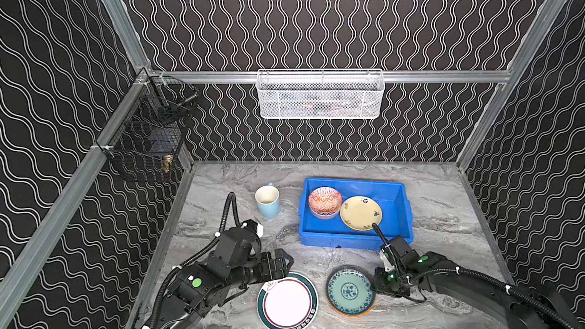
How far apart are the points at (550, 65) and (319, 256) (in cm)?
87.7
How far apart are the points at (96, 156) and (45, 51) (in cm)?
23.0
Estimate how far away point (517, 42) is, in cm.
88.1
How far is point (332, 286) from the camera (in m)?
0.881
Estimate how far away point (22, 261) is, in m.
0.524
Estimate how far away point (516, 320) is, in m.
0.436
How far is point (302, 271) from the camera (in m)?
0.923
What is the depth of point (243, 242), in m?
0.551
